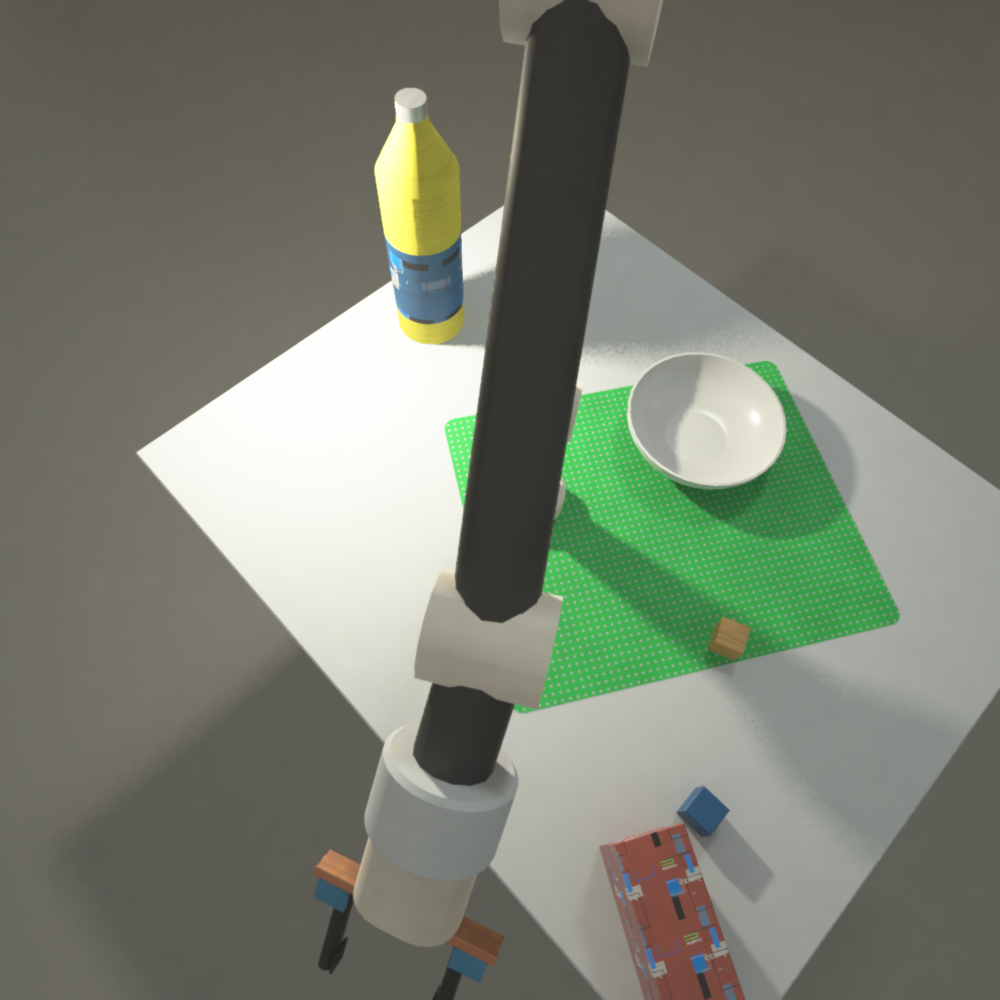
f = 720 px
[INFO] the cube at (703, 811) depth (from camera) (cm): 67
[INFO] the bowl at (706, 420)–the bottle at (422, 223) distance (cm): 41
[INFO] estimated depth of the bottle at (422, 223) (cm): 76
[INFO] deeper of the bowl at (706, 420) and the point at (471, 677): bowl at (706, 420)
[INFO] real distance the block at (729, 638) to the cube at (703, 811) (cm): 17
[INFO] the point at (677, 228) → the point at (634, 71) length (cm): 78
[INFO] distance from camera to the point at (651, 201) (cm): 229
